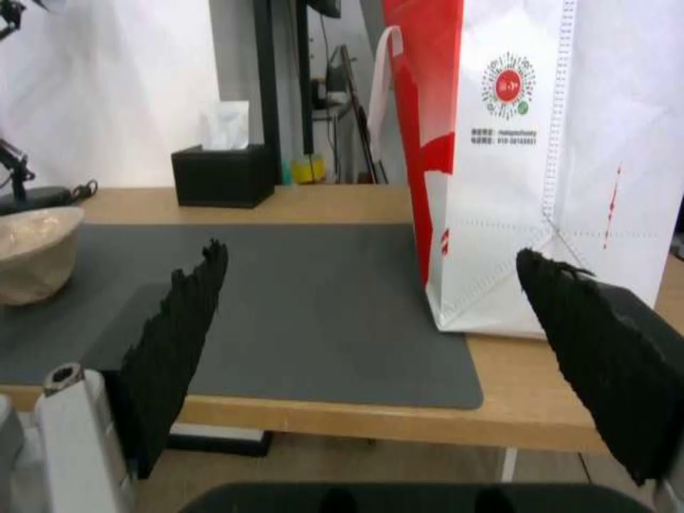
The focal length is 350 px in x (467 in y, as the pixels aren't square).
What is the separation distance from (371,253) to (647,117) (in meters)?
0.360

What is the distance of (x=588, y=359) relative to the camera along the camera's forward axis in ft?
0.306

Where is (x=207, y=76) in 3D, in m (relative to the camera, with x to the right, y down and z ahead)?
(-0.353, -0.351, 0.897)

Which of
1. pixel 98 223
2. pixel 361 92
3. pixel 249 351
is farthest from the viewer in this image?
pixel 361 92

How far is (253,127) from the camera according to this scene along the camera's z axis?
3.589ft

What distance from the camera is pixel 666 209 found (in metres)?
0.322

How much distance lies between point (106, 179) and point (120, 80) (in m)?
0.223

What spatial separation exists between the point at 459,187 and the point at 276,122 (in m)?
0.798

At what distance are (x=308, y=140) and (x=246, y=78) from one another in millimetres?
259

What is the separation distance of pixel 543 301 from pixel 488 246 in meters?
0.258

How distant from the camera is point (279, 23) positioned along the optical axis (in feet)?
3.966

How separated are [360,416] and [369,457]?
104.5cm

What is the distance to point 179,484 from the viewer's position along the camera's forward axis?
1.206m

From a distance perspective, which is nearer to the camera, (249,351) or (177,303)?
(177,303)

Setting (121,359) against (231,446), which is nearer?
(121,359)

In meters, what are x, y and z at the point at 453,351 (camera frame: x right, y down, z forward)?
(0.119, 0.077, 0.375)

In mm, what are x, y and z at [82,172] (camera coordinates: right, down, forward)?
(-770, -187, 1012)

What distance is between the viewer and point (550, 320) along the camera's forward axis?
10.8 cm

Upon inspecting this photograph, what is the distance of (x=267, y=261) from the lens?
560 mm

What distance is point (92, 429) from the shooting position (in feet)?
0.205

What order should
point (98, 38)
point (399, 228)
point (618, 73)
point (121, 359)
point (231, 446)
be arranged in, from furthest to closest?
point (231, 446)
point (98, 38)
point (399, 228)
point (618, 73)
point (121, 359)

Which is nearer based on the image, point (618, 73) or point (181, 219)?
point (618, 73)

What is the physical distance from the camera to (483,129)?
33.2 centimetres
